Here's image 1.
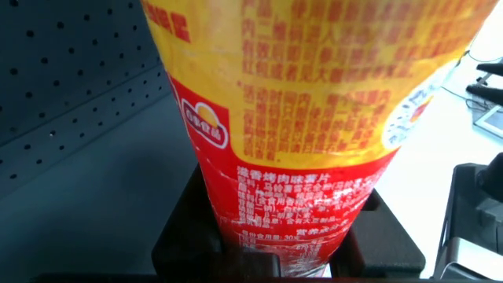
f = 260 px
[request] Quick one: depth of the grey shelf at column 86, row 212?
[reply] Depth: 10.3 inches.
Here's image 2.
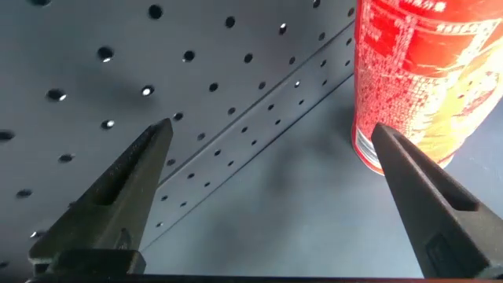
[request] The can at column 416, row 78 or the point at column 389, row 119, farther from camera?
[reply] I think the point at column 389, row 119.
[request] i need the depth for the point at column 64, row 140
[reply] Roughly 4.3 inches.
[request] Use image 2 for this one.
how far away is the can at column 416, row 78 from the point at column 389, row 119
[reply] About 1.2 inches apart.
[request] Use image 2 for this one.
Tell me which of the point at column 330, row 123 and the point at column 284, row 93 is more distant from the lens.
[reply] Farther: the point at column 330, row 123
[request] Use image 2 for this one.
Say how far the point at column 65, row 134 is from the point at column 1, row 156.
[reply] They're about 0.9 inches apart.
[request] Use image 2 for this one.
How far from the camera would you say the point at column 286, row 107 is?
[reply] 7.6 inches, roughly.
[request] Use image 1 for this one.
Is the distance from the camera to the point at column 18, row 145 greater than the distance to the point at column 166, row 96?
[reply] nope
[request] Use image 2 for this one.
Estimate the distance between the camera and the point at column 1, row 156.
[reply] It's 3.9 inches away.
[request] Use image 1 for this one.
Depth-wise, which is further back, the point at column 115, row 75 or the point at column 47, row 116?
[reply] The point at column 115, row 75 is farther.
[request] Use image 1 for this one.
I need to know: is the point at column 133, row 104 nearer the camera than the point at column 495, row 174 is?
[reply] yep
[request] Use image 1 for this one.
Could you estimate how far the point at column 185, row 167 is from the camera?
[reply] Estimated at 12.5 inches.
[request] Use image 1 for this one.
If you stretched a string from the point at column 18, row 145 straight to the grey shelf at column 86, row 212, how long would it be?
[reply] I get 3.5 inches.
